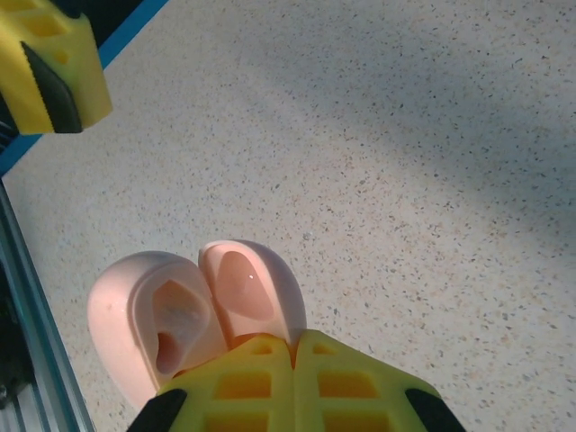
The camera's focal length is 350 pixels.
<question>Ranking the case at <193, 310> and pixel <428, 260> by distance from the camera, which comes out farther? Format: JSON</question>
<answer>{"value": "pixel <428, 260>"}</answer>
<question>Pixel <180, 75> is further than pixel <280, 389> by how much? (in millimeters) Format: JSON</question>
<answer>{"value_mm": 411}</answer>
<question>Which is the more faraway one, pixel <120, 357> or pixel <65, 252>? Format: JSON</question>
<answer>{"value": "pixel <65, 252>"}</answer>
<question>Measure the straight-line distance from the case at <193, 310> to pixel <120, 357>. (in millimeters) Format: JSON</question>
<answer>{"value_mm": 17}</answer>
<question>What's the depth of pixel <463, 312> in this frame? (in millimeters) Format: JSON</question>
<answer>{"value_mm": 259}</answer>
<question>Estimate the real-world distance between pixel <463, 312> and pixel <65, 252>. (in millimeters) Format: JSON</question>
<answer>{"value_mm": 454}</answer>
<question>Please tell me the depth of pixel <220, 118> as seen from the camera. (in millimeters) Format: JSON</question>
<answer>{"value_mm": 419}</answer>
<question>Find the distance between pixel <180, 75> and pixel <220, 118>. (in millimeters) Format: JSON</question>
<answer>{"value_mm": 114}</answer>
